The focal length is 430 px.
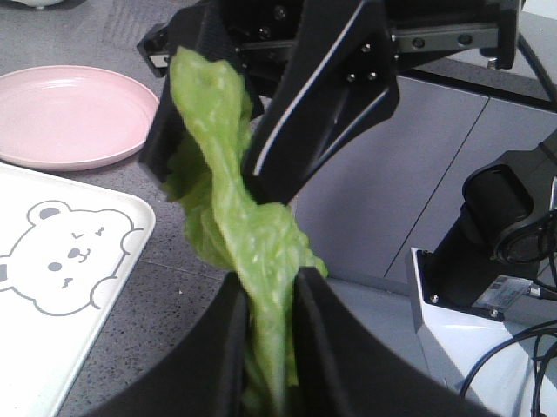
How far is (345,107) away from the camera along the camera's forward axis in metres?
0.158

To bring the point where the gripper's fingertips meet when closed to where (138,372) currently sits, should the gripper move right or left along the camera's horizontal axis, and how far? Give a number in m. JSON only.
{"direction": "left", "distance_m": 0.091}

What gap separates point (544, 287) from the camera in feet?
1.505

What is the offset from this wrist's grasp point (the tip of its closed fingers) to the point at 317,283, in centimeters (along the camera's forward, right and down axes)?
(-1.7, 1.2, -0.7)

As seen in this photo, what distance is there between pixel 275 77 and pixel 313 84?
2.45 inches

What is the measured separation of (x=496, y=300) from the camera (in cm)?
47.2

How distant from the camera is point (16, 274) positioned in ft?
1.115

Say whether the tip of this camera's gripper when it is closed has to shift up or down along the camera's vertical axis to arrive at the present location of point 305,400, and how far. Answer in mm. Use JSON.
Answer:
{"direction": "down", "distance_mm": 17}

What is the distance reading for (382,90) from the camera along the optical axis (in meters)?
0.160

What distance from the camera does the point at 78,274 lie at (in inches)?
13.74

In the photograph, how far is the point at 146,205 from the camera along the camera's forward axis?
40.3 cm

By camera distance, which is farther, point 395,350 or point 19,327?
point 395,350

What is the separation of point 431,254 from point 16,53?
0.614m

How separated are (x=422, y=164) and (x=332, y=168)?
22.5 centimetres

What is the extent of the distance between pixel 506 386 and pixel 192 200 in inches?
17.58

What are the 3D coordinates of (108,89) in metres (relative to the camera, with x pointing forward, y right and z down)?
(0.544, -0.201, -0.127)

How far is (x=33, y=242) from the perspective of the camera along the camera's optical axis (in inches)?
14.33

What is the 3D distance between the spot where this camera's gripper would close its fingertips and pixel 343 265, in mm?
1307

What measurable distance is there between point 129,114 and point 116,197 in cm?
15.3

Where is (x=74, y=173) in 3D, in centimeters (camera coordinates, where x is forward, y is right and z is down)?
(43.8, -19.6, -1.7)

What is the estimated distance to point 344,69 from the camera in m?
0.161

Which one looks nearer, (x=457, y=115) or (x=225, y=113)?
(x=225, y=113)

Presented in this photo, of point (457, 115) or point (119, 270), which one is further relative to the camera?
point (457, 115)

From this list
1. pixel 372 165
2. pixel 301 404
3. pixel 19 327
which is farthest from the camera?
pixel 372 165

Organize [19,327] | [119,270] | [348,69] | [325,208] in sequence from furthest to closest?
[325,208] → [119,270] → [19,327] → [348,69]

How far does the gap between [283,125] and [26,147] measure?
0.411m

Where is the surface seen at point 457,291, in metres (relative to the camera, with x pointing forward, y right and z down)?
(0.475, 0.207, 0.111)
